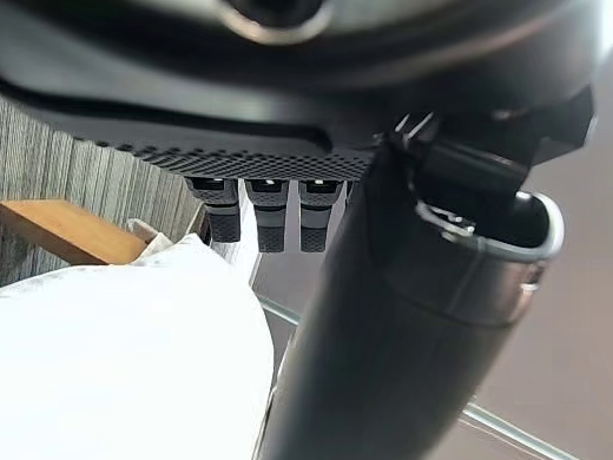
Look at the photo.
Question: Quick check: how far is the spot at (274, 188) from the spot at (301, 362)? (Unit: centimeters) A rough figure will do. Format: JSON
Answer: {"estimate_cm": 9}

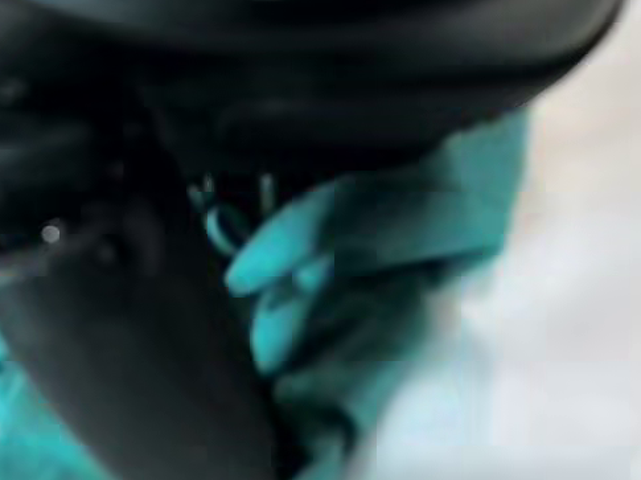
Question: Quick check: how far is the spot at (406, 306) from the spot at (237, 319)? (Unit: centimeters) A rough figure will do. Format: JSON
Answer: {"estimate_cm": 8}

